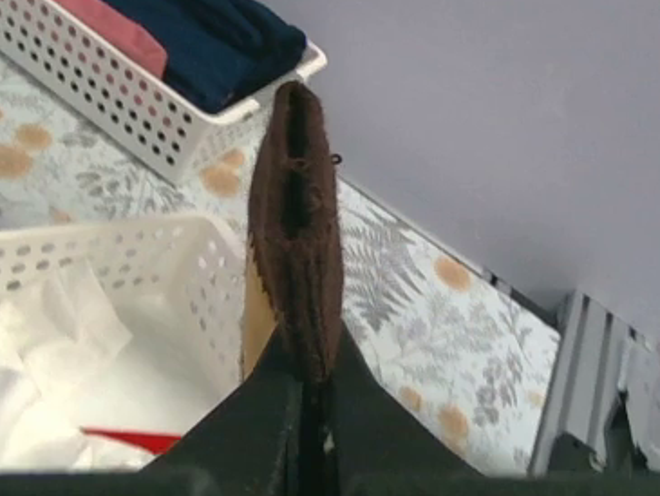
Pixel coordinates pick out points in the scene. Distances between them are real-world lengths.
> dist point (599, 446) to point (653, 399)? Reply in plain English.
It's about 0.242m.
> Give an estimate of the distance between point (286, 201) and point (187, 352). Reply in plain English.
approx 0.438m
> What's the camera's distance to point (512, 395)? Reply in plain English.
It's 0.675m away.
